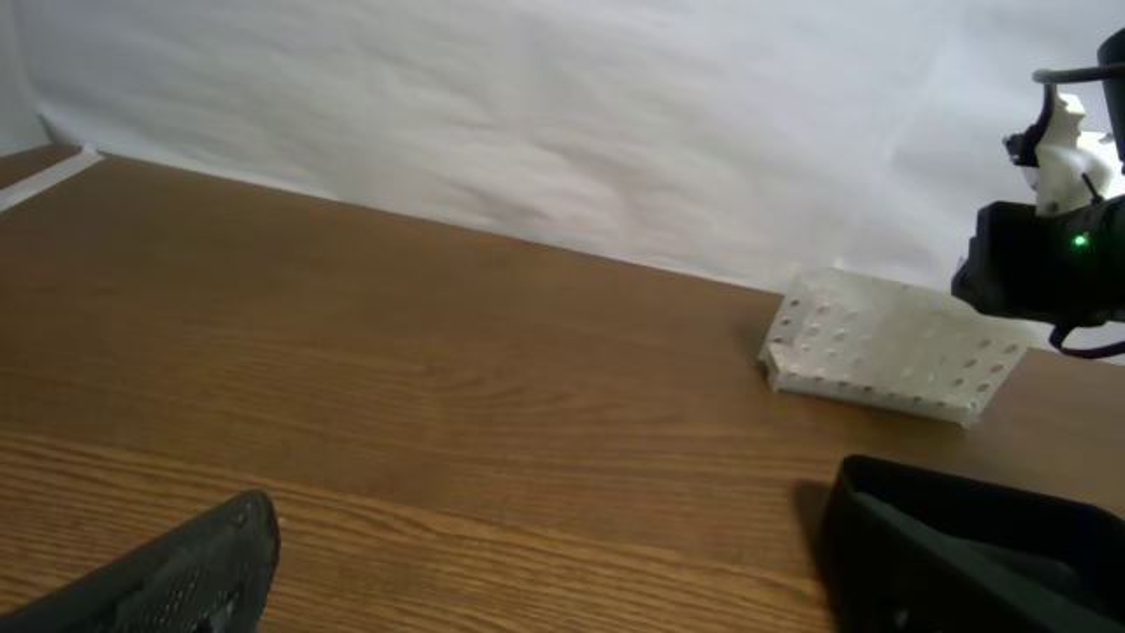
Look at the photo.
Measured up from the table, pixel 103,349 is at 0 mm.
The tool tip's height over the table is 176 mm.
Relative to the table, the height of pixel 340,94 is 115 mm.
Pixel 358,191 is 16 mm above the table.
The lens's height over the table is 255 mm.
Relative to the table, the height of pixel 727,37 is 238 mm.
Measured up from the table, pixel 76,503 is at 0 mm.
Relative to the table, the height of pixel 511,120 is 124 mm.
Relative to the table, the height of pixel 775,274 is 20 mm.
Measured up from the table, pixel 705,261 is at 18 mm.
